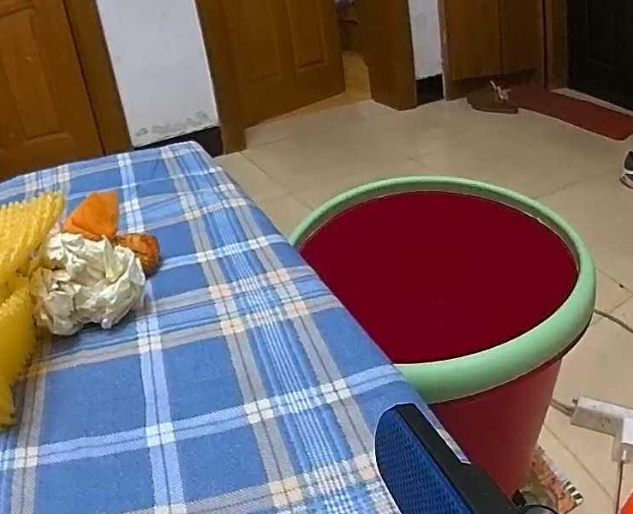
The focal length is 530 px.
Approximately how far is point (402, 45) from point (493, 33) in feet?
1.870

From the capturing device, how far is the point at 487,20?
2.391 metres

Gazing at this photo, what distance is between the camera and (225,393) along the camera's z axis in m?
0.249

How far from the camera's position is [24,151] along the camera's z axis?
194.3cm

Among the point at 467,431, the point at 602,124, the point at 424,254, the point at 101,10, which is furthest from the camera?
the point at 602,124

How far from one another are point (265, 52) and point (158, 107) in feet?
2.180

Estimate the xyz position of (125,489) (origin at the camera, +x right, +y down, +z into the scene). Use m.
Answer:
(-0.076, 0.100, 0.199)

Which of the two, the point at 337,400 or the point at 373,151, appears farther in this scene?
the point at 373,151

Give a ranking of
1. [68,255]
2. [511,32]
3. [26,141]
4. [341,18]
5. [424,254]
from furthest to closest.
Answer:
[341,18]
[511,32]
[26,141]
[424,254]
[68,255]

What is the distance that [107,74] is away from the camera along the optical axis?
172.4 centimetres

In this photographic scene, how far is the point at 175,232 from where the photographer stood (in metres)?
0.393

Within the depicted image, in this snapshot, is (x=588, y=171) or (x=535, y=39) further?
(x=535, y=39)

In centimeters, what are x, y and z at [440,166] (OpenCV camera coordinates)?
(45.1, -30.9, 182.9)

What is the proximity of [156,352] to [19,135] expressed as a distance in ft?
6.768

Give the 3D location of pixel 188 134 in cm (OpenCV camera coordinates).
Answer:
(-48.4, -47.7, 198.1)

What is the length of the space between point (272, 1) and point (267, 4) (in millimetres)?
38

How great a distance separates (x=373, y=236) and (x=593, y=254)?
42.98 inches

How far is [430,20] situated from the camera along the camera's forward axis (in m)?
2.286

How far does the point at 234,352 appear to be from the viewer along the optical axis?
0.274m

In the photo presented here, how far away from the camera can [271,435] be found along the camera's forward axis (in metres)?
0.227

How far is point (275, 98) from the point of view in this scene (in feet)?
7.899

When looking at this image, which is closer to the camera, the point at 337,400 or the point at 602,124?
the point at 337,400

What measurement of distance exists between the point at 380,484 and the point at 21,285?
0.205 meters
